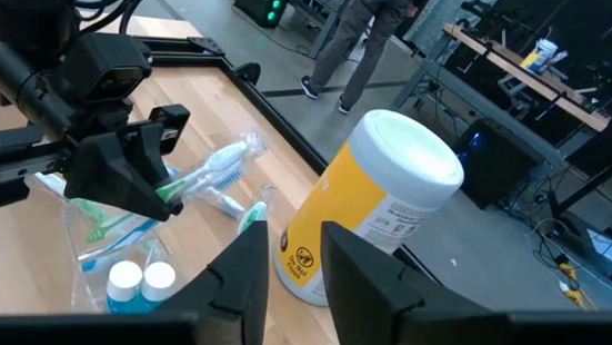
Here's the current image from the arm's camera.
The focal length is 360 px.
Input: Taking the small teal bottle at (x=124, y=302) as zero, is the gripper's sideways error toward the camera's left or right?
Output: right
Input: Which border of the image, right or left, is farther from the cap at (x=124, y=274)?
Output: right
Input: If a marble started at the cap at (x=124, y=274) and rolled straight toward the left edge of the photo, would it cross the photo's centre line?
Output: no
